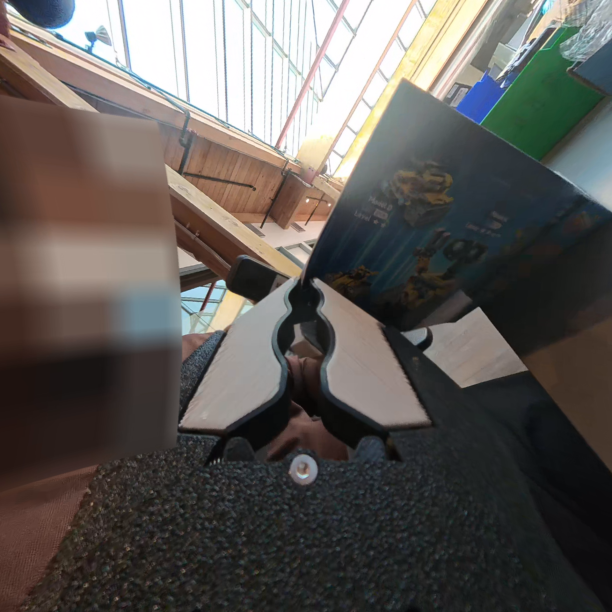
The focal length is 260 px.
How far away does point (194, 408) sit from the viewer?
68 millimetres

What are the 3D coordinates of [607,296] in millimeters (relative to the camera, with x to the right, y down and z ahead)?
(150, -5, 128)

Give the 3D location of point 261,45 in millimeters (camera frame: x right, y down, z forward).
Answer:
(-701, -4086, 4022)

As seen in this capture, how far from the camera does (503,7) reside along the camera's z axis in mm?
4424

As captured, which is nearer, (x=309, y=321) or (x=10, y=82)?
(x=309, y=321)

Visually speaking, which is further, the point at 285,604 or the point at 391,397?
the point at 391,397

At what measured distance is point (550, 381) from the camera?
0.12 meters

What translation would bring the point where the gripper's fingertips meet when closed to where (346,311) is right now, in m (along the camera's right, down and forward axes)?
(0.017, 0.016, -0.047)

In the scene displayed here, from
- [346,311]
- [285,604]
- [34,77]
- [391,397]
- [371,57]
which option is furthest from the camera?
[371,57]

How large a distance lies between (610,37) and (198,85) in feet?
14.76

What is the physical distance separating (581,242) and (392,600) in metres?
0.23

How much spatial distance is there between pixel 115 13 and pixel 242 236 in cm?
324.5

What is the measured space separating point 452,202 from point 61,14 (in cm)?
235.9

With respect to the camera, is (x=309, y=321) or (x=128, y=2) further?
(x=128, y=2)

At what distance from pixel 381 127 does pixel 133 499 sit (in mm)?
139

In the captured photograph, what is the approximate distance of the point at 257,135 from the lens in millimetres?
4602

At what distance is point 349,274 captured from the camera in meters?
0.15

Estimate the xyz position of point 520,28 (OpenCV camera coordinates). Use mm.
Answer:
(3569, -4614, 4275)

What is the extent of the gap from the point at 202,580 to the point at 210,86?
489.0 cm

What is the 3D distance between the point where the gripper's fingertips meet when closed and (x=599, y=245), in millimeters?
181

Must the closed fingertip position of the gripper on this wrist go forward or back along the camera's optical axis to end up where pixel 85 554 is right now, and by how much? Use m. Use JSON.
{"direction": "back", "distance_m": 0.109}

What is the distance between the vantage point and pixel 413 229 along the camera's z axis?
0.458 ft

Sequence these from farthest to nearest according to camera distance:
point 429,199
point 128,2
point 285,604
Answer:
1. point 128,2
2. point 429,199
3. point 285,604

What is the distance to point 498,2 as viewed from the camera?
14.853 ft

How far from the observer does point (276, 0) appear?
13.111 ft

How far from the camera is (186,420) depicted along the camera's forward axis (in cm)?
6.5

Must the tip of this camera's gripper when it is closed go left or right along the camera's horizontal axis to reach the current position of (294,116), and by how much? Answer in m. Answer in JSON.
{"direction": "left", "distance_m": 0.213}
